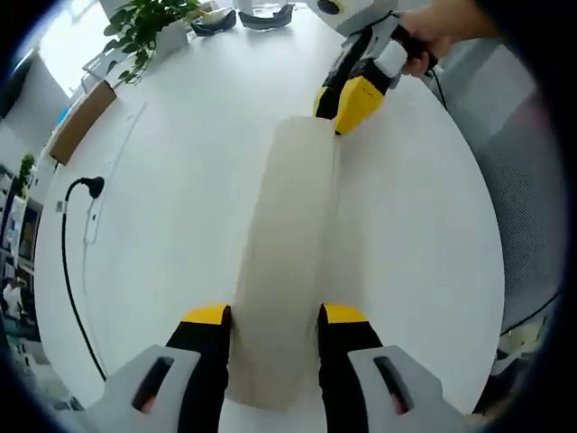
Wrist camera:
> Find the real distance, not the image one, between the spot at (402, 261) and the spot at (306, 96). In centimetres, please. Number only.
22.0
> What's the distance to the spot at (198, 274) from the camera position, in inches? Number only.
5.8
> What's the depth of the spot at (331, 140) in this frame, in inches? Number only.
5.3
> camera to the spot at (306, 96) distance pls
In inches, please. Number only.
8.3
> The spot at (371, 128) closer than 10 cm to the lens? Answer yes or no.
No.
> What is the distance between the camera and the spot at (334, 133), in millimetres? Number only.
130
